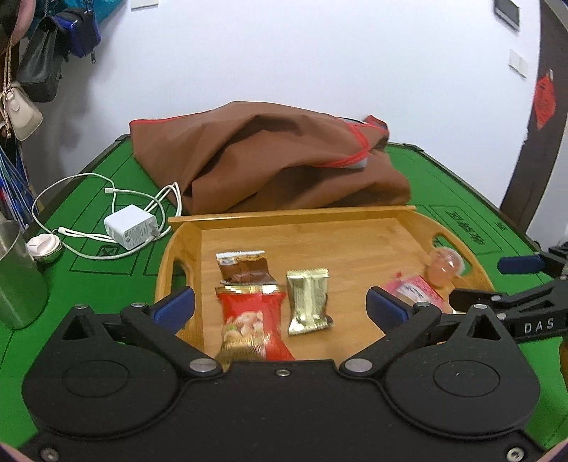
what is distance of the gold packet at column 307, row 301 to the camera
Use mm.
239

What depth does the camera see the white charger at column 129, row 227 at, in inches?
11.5

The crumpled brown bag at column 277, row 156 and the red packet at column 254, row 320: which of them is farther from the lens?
crumpled brown bag

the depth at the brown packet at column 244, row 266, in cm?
27.0

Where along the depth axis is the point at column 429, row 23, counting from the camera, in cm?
60.9

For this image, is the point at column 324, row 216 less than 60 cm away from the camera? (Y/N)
Y

